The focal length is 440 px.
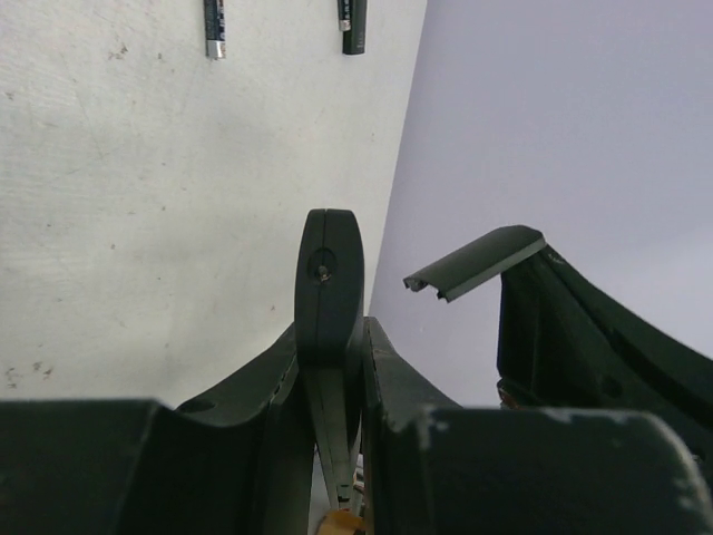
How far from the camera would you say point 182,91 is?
24.4 centimetres

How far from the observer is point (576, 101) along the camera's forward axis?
72.5 cm

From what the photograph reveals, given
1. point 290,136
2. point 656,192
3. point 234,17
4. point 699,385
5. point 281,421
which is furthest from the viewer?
point 656,192

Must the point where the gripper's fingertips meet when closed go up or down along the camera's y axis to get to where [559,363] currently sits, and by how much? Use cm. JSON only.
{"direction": "down", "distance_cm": 2.5}

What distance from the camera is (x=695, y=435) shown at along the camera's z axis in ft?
0.524

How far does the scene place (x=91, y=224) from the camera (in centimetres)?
20.6

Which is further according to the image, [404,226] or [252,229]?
[404,226]

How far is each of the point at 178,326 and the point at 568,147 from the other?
0.698 meters

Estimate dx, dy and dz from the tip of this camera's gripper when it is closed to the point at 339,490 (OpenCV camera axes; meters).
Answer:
(0.000, 0.061, 0.007)

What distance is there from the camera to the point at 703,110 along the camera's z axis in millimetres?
675

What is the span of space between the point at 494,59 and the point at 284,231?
1.873 ft

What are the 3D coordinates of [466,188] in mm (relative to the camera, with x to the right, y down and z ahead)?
(202, -150, 788)

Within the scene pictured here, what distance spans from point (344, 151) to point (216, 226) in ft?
0.840

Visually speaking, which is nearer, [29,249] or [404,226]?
[29,249]

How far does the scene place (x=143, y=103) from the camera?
0.219 metres

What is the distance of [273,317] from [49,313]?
24.3 cm

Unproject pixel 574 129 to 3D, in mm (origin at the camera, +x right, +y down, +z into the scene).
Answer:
(370, -239, 729)

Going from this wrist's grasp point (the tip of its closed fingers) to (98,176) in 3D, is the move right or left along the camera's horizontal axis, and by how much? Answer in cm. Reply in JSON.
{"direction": "left", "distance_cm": 11.5}

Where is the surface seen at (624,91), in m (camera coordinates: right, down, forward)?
(0.439, -0.293, 0.704)

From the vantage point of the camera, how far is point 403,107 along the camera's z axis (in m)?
0.755

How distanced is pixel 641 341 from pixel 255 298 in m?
0.289

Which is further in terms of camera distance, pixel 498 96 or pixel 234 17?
pixel 498 96

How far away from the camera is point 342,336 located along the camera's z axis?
0.082m

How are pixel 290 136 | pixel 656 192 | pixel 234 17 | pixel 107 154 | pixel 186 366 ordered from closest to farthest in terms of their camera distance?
pixel 107 154
pixel 234 17
pixel 186 366
pixel 290 136
pixel 656 192

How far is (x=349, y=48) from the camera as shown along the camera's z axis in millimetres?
444

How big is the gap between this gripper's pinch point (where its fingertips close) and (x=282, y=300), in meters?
0.299

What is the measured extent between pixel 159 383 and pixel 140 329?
47 mm
